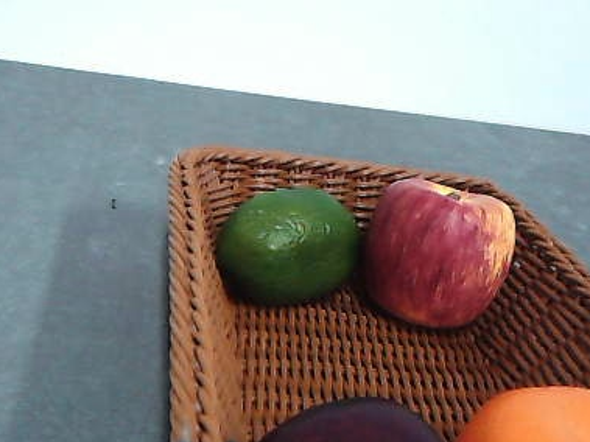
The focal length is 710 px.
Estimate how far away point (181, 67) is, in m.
0.71
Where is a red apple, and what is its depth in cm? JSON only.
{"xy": [438, 242], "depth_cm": 33.1}
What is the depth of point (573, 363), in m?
0.31
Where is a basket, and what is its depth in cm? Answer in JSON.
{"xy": [248, 363], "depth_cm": 32.3}
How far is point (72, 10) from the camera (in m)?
0.67
